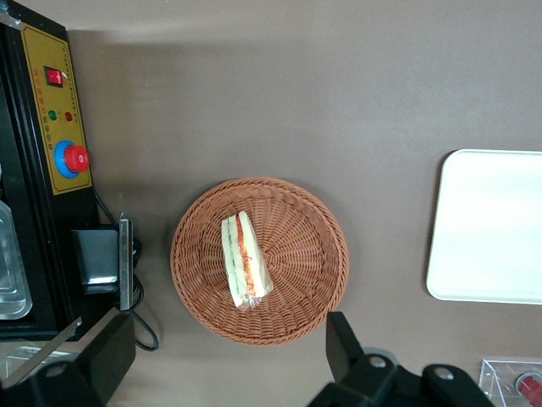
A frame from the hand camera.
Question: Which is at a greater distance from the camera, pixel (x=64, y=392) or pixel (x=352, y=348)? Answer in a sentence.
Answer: I think pixel (x=352, y=348).

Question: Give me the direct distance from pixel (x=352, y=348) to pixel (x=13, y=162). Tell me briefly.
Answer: Straight line: 51.1 centimetres.

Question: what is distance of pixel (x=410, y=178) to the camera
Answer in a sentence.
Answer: It's roughly 55.1 centimetres from the lens.

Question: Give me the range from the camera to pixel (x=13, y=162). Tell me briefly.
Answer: Close to 44.1 centimetres.

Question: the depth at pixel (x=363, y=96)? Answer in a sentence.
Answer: It's 52.7 centimetres away.

